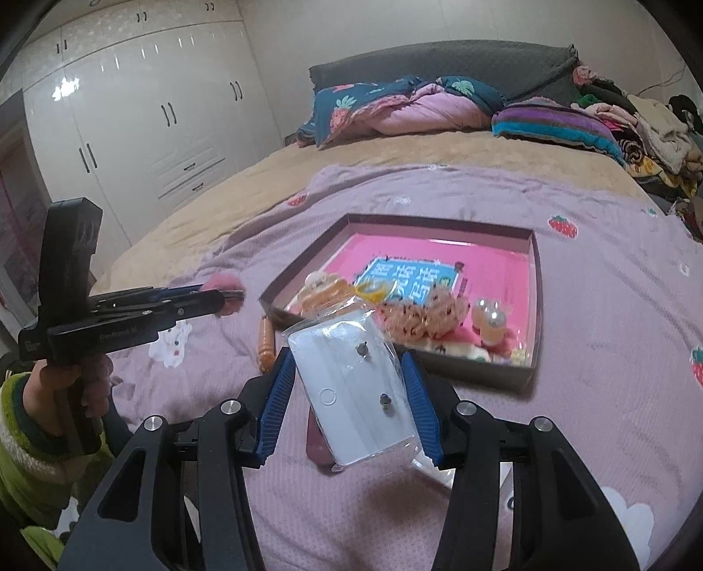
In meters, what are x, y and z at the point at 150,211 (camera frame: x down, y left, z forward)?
(-0.592, 1.586, 1.668)

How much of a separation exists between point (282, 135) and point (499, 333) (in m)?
3.099

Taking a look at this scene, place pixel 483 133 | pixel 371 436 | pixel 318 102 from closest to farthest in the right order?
pixel 371 436
pixel 483 133
pixel 318 102

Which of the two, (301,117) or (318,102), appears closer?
(318,102)

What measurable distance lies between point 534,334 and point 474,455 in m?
0.205

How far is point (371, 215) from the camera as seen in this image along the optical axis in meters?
0.437

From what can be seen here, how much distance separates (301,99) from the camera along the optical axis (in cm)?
223.4

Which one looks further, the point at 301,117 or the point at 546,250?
the point at 301,117

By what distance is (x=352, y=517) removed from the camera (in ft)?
0.482

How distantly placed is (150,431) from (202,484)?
1.08 inches

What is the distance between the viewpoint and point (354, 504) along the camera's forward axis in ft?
0.509

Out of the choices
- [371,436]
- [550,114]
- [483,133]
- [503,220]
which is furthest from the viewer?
[483,133]

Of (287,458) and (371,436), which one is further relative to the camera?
(287,458)

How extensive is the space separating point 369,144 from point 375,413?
1250 mm

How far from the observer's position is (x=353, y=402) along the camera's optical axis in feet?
0.335

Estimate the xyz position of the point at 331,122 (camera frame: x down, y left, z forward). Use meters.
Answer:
(-0.839, 0.099, 1.218)

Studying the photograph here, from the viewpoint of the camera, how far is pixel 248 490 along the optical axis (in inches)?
6.73

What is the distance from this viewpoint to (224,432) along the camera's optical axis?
0.199 feet

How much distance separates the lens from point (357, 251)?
0.422 m

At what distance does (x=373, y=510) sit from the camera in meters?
0.149

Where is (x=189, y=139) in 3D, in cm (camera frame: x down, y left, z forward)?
(-126.9, 139.3, 179.3)

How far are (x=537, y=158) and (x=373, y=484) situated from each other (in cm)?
93.2

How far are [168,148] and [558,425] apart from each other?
2568 mm
